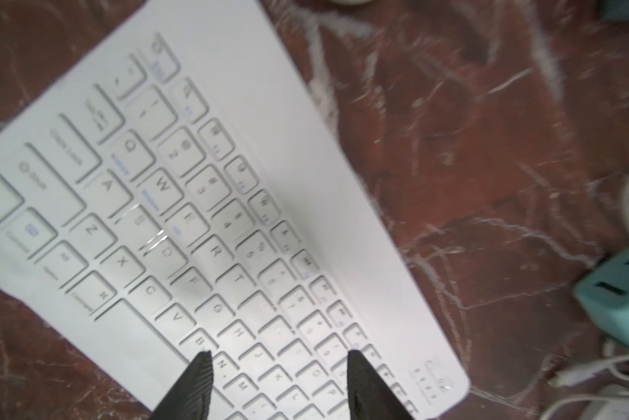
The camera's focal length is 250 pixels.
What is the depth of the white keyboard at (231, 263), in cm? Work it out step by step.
Actual size ≈ 14.8 cm
Edge pixels: (108, 372), (346, 164)
Size in the image = √((346 − 108)² + (372 − 164)²) = 316 px
Depth = focal length × actual size / size in the image = 250 × 14.8 / 316 = 11.7 cm
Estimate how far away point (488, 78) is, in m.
0.12
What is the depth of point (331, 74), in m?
0.11
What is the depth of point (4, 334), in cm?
11.5
